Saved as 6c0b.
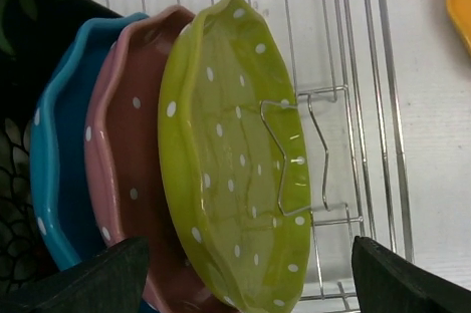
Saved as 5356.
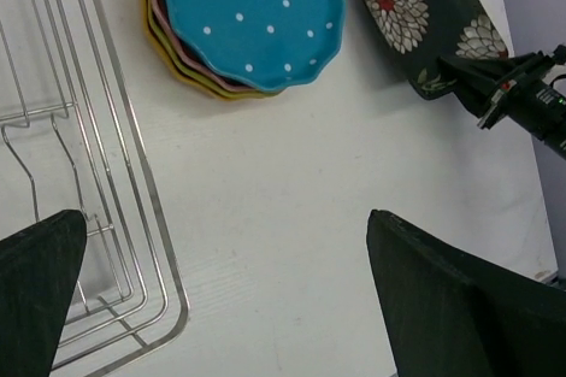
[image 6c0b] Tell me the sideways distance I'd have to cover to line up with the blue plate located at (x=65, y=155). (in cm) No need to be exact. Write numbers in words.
eight centimetres left

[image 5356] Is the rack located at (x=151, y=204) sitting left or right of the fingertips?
left

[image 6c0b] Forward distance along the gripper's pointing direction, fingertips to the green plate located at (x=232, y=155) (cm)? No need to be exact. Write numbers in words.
eight centimetres

